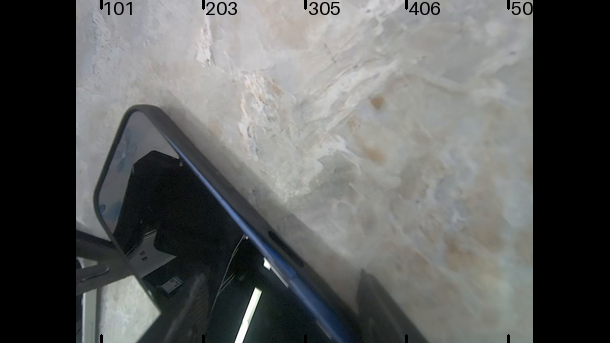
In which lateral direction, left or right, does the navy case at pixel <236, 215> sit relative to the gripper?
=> Left
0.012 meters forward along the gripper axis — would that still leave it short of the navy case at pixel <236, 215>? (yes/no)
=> Yes
